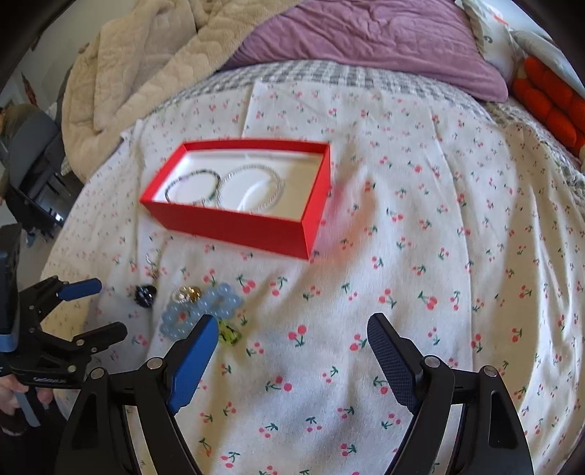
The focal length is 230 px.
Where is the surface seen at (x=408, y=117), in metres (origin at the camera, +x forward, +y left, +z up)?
(0.248, -0.166, 0.202)

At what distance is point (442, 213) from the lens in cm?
18.9

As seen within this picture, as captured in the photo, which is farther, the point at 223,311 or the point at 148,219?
the point at 148,219

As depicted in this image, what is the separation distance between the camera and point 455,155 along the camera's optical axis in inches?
8.49

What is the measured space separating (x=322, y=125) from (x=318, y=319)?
25.5cm

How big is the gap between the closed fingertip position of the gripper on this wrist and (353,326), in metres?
0.054

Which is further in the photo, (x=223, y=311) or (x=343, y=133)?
(x=343, y=133)

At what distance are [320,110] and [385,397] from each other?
349 millimetres

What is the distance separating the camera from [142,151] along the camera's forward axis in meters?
0.303

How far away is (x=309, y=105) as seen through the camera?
279 millimetres

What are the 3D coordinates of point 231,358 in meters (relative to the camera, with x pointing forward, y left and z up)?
(0.159, 0.049, -0.079)

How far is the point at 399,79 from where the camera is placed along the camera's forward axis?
0.298 m

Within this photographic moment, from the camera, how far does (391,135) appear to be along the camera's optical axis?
0.797 ft

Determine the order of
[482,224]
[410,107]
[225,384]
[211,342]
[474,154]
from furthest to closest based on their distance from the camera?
[410,107]
[474,154]
[482,224]
[225,384]
[211,342]

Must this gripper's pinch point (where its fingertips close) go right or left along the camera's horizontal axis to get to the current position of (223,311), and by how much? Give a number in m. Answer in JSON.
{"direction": "left", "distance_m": 0.059}

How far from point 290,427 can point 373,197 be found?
0.211 metres

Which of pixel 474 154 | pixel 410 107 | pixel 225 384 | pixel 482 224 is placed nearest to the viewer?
pixel 225 384

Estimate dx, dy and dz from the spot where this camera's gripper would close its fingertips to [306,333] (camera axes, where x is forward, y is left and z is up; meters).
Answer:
(0.030, -0.008, -0.020)

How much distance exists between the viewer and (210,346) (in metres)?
0.096

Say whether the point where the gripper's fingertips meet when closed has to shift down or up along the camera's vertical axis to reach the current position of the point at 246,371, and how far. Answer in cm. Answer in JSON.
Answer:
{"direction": "down", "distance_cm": 4.9}

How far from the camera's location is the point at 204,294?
7.37 inches

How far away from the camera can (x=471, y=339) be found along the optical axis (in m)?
0.136

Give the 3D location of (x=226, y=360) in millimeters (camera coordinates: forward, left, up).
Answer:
(159, 53, -81)

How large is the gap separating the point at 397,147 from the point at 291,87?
0.197 metres

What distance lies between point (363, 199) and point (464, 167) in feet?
0.507

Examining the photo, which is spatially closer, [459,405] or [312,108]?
[459,405]

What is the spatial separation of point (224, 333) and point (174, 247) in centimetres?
11.0
